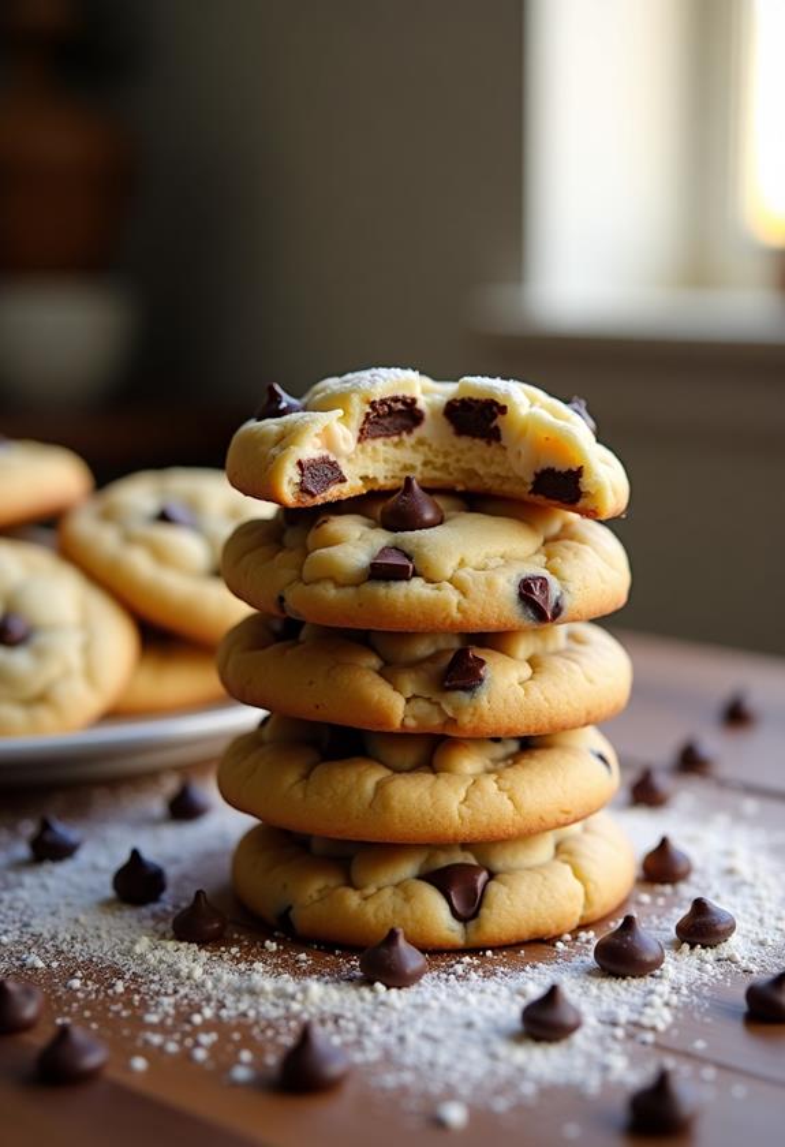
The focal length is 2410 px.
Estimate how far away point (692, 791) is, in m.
0.523
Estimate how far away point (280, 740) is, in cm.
45.4
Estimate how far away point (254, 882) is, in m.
0.445
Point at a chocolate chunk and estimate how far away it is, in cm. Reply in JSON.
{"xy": [628, 951], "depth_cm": 41.3}
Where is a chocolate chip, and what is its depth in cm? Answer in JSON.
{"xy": [71, 1056], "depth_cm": 37.9}
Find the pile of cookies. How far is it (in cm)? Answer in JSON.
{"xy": [427, 661], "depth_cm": 42.9}
